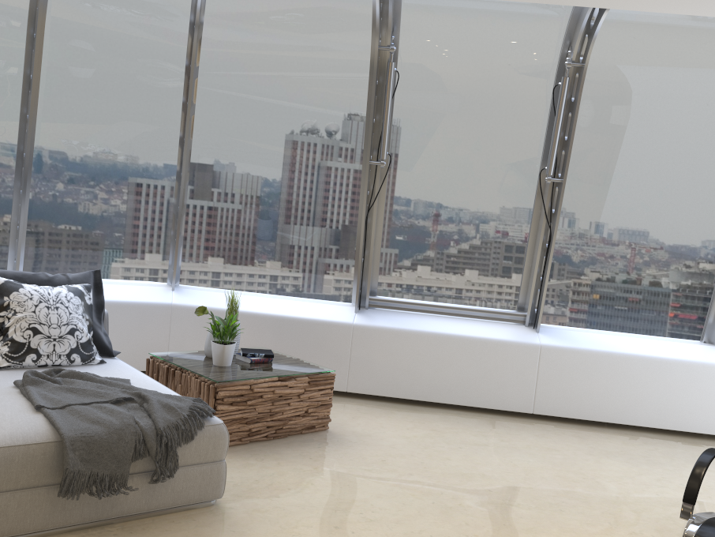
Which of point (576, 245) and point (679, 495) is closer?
point (679, 495)

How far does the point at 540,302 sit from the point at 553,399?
0.80 meters

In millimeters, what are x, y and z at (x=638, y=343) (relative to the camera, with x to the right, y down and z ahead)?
(2342, 623, 5816)

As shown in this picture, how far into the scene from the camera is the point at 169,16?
5496 mm

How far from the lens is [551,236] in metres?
5.64

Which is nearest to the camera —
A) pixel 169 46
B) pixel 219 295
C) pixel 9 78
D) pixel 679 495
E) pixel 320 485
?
pixel 320 485

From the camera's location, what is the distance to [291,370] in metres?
4.70

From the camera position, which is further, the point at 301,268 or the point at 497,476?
the point at 301,268

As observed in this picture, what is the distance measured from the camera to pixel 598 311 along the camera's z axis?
6088 mm

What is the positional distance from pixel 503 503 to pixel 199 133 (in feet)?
12.7

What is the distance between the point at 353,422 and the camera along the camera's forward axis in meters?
5.12

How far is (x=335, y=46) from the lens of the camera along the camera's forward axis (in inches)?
219

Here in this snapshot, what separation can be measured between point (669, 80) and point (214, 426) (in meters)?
4.31

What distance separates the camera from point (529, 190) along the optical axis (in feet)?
19.1

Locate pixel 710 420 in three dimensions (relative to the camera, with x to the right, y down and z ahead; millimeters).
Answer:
(2842, 1223, 5597)

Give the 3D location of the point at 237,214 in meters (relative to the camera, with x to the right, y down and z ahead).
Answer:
(-1.06, -0.47, 6.15)

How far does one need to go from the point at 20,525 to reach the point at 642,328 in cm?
508

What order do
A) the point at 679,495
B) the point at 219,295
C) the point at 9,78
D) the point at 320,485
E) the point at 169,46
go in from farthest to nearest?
the point at 219,295 → the point at 169,46 → the point at 9,78 → the point at 679,495 → the point at 320,485

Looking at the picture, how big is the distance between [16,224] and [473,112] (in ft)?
12.4

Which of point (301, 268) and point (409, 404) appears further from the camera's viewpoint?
point (301, 268)

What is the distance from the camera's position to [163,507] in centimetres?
323

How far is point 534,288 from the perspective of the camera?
604 cm

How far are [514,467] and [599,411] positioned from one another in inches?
61.4
